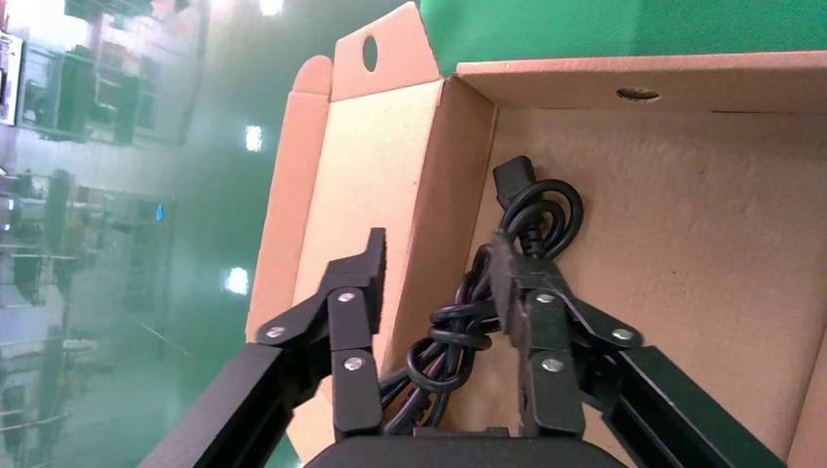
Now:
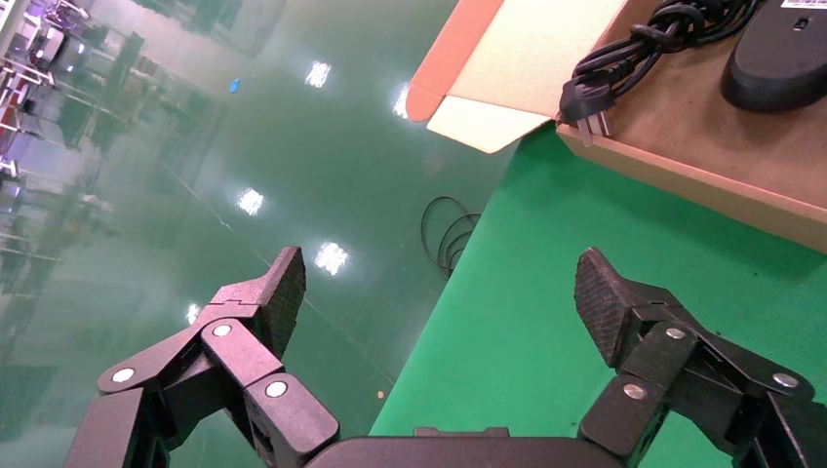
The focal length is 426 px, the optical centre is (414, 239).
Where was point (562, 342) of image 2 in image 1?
out of view
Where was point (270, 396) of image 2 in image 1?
on the gripper
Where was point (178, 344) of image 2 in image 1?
on the gripper
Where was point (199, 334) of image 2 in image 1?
on the gripper
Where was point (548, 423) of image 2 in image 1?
out of view
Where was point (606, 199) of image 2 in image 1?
out of view
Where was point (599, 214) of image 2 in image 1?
out of view
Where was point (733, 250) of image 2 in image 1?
out of view
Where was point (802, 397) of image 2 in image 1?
on the gripper
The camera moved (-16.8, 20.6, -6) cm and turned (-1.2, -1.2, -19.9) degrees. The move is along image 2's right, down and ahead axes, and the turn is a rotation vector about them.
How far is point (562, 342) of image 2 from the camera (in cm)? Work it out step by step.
Same point in image 1: out of view, so can't triangulate
Estimated depth ≈ 32.6 cm
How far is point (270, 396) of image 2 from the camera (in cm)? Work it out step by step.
Same point in image 1: it moves with the camera, so can't triangulate
Estimated depth ≈ 8.6 cm
